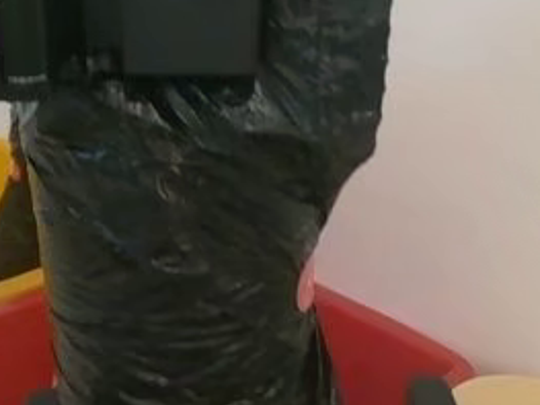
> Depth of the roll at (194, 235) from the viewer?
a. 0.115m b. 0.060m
a
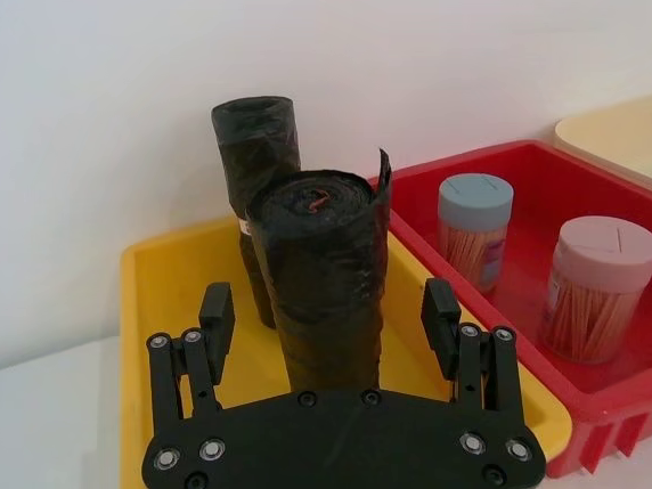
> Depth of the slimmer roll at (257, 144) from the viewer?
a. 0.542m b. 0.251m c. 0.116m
b
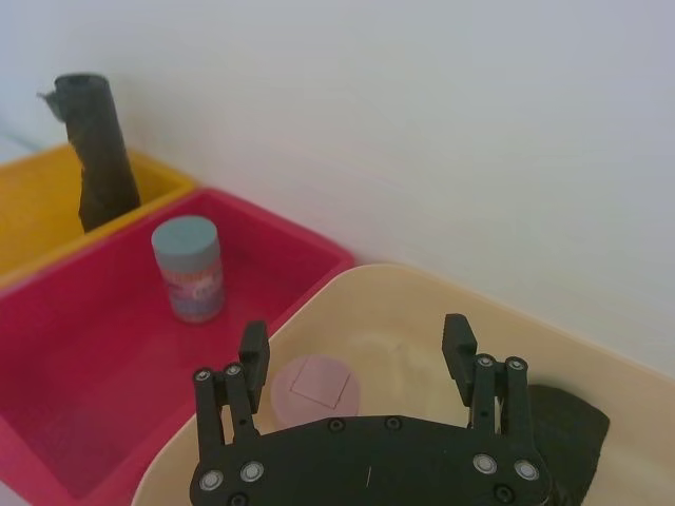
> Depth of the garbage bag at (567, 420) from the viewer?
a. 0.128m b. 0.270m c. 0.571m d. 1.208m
b
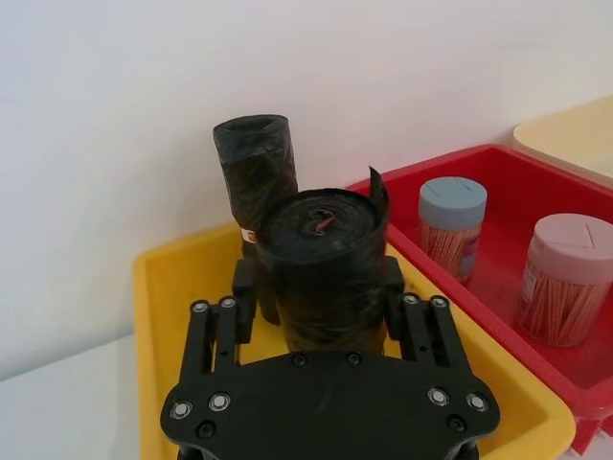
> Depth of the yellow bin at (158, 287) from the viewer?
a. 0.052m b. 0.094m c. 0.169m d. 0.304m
d
